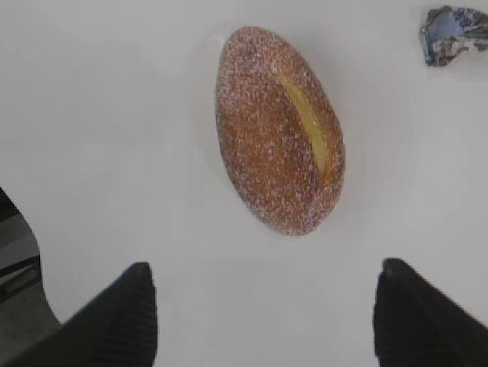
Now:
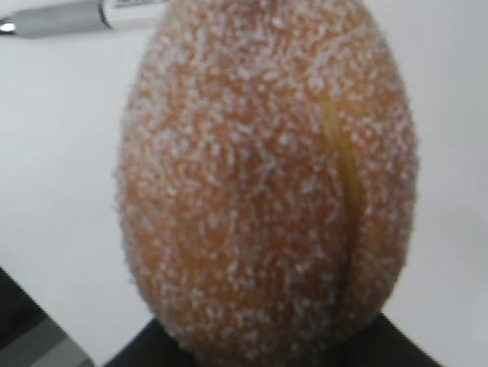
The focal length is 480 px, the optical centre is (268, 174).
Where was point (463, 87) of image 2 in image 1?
[328, 45]
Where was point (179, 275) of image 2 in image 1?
moved
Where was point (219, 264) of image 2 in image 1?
moved
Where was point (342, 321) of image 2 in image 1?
on the gripper
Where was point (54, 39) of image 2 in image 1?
out of view
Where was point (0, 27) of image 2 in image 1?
out of view
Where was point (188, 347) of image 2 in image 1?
on the gripper
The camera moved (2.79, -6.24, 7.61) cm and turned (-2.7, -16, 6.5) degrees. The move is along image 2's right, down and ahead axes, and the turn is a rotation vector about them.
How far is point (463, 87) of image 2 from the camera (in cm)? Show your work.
Match in image 1: (328, 45)
Lens distortion: small
With the camera's turn undone = (328, 45) rotated by (2.7, 16, -6.5) degrees = (456, -5)
Parallax in y = -5 − 87 = -92 px
Pixels from centre = -5 − 174 = -179 px
Depth = (focal length × move down − pixels from centre × move ahead) ÷ parallax = (480 × (-6.24) − (-179) × 7.61) ÷ (-92) = (-2995.2 − (-1362.19)) ÷ (-92) = -1633.01 ÷ (-92) = 17.8 cm
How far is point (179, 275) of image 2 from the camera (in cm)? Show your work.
Match in image 1: it moved, so can't triangulate
Depth ≈ 7.2 cm
